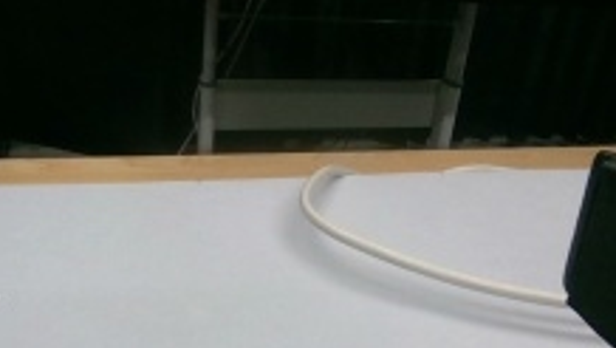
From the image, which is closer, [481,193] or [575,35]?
[481,193]

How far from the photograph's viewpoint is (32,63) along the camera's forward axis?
6.280 feet

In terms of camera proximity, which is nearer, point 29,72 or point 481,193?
point 481,193

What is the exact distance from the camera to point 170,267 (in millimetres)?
341

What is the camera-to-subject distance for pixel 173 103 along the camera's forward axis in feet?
6.855

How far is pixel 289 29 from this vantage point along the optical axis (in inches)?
87.27

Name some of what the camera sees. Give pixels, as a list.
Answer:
- cable (402,258)

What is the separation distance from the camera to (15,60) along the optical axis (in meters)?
1.900

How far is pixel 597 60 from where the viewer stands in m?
2.635

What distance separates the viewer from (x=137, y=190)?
42.8cm

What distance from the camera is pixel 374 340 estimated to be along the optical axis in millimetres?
303

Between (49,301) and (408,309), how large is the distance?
0.187 metres

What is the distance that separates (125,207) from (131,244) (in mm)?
51

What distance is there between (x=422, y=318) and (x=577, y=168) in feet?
1.184

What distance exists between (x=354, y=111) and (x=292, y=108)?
0.210 meters

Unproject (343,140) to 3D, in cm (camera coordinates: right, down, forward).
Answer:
(11.8, -12.0, 225.1)

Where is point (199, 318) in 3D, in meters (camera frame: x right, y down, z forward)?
(-0.055, 0.072, 0.300)

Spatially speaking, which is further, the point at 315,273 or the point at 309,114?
the point at 309,114
